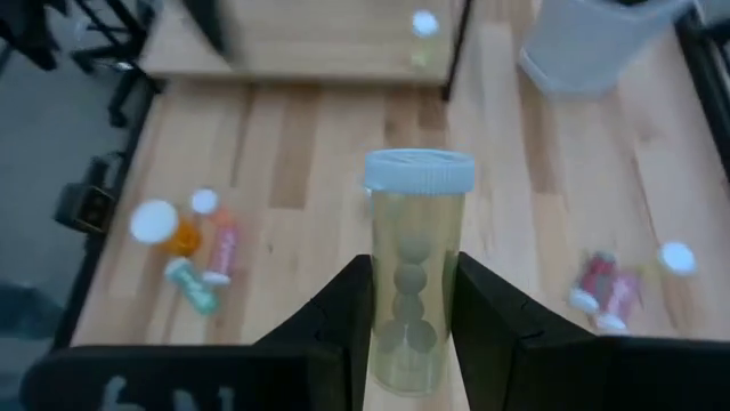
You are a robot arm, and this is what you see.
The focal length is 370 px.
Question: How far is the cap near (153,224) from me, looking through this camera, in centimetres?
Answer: Approximately 36.6 cm

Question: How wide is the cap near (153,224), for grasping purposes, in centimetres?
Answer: Approximately 4.9 cm

